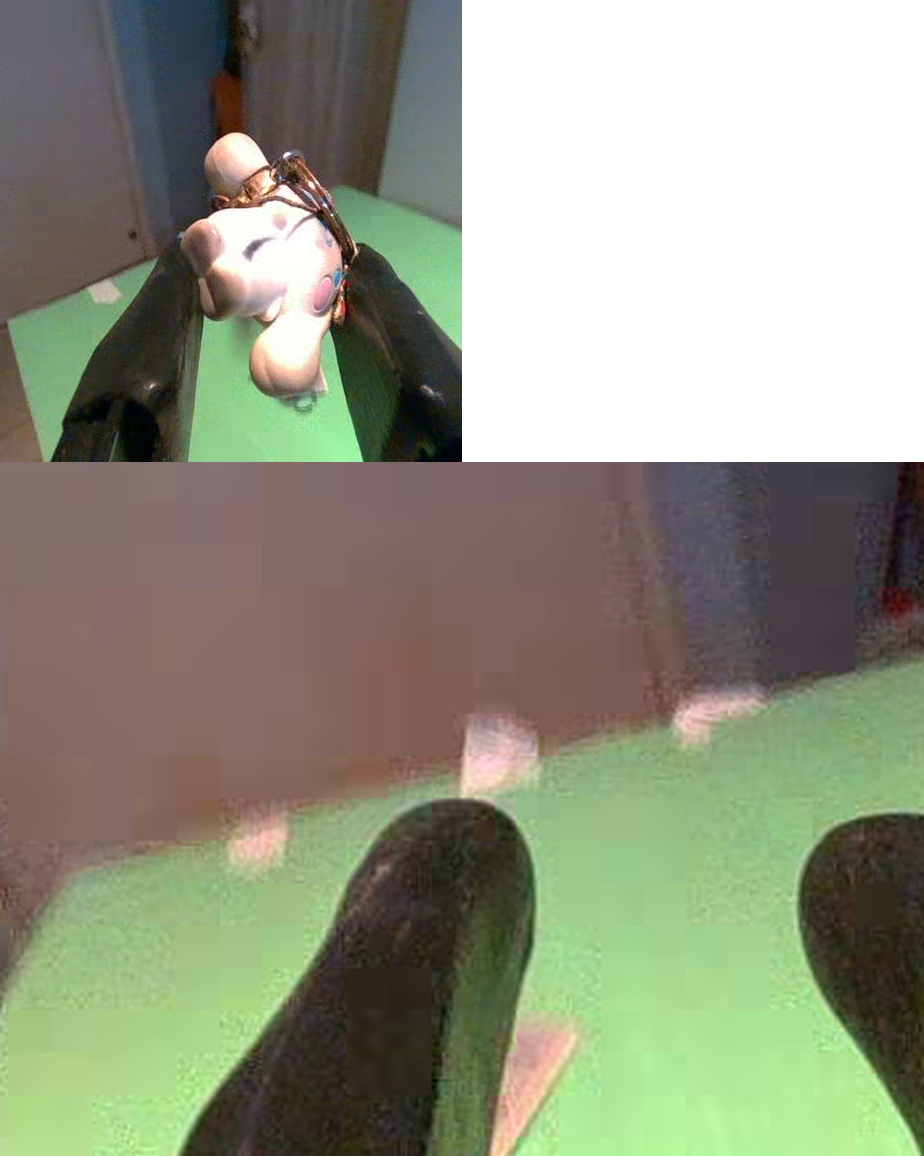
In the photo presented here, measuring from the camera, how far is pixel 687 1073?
1.205ft

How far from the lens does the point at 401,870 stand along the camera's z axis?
3.43 inches

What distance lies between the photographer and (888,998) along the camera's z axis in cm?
8.4

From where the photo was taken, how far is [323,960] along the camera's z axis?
0.077m

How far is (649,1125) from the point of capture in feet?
1.162

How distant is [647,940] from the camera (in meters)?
0.432

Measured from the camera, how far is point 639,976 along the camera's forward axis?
41.6cm

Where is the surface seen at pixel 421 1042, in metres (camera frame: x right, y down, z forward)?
(-0.002, 0.014, 0.066)

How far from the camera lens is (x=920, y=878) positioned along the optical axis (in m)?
0.079

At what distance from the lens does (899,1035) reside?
8.4 centimetres

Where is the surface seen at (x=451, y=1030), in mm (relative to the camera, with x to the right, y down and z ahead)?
(-1, 14, 69)

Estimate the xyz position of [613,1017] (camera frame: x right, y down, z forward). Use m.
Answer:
(0.058, 0.080, 0.403)
